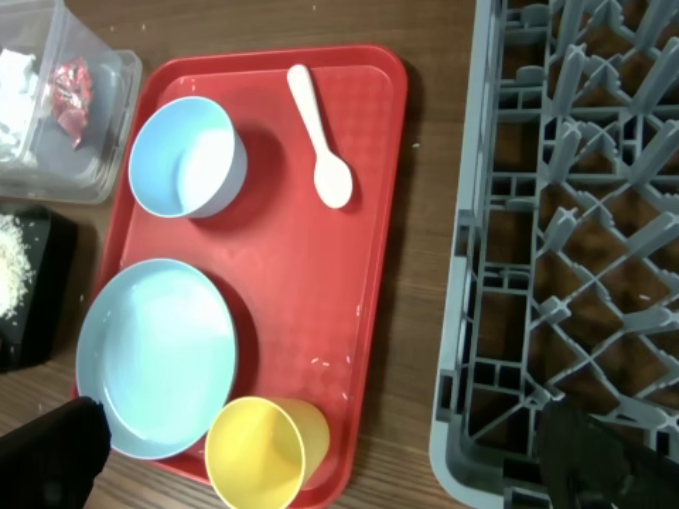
**Would the blue bowl at 187,160 be cut away before the middle if you cropped the photo bit by bit from its right side? Answer in JSON.**
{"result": "no"}

**Which side of the frame, right or left, holds the blue bowl at 187,160? Answer in JSON.**
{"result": "left"}

